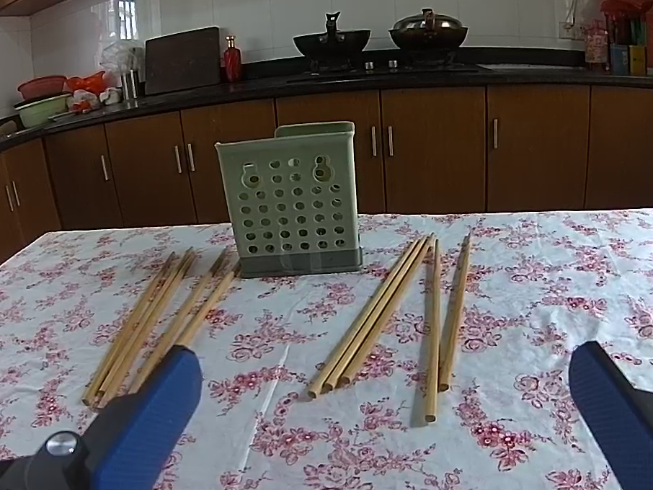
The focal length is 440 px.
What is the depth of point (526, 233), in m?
0.509
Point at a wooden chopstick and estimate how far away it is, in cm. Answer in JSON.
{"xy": [463, 259], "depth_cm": 45.3}
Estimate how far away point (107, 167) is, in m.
1.528
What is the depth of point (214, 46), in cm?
184.5
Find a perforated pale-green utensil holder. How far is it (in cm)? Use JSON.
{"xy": [290, 187], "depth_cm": 40.1}
